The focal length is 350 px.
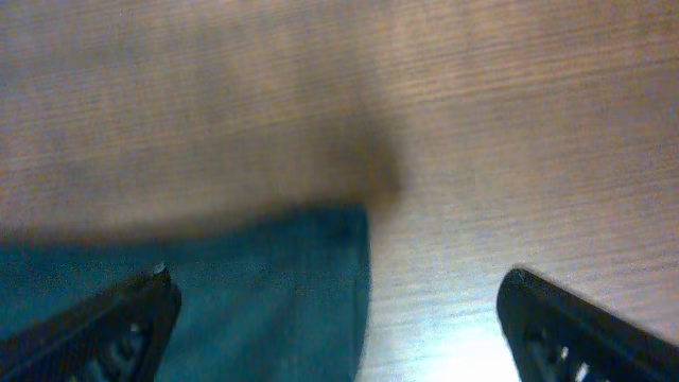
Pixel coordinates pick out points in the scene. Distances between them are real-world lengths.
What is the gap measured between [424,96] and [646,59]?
91 millimetres

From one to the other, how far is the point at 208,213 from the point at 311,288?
51 millimetres

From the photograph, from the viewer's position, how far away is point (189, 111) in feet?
0.454

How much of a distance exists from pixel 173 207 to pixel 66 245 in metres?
0.047

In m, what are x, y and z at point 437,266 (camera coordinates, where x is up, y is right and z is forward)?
(-0.031, 0.041, 0.139)

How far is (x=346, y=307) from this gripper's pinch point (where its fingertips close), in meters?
0.046

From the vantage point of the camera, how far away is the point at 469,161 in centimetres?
13.8

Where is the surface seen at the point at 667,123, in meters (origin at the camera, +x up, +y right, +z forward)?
(0.027, 0.134, 0.138)

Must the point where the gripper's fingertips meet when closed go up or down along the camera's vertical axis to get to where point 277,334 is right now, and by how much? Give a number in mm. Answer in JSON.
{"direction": "down", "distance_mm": 24}

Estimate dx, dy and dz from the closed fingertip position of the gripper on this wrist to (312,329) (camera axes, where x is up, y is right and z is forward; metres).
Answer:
(-0.022, -0.009, 0.044)

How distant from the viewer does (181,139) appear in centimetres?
13.8

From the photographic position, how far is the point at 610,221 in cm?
13.8

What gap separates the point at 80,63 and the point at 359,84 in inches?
4.47

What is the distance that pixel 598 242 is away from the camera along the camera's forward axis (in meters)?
0.138

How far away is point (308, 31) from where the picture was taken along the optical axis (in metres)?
0.138

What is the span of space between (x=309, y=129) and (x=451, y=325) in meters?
0.098

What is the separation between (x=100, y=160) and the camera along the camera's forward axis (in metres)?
0.139

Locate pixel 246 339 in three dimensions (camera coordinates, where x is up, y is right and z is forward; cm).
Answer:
(-6.1, -3.6, 13.9)

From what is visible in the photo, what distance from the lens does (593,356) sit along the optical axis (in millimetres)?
62

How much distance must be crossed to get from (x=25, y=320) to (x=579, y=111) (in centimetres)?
24.1

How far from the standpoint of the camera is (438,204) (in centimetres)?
13.8

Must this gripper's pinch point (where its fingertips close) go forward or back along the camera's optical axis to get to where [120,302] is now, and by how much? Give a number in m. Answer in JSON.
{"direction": "back", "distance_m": 0.020}
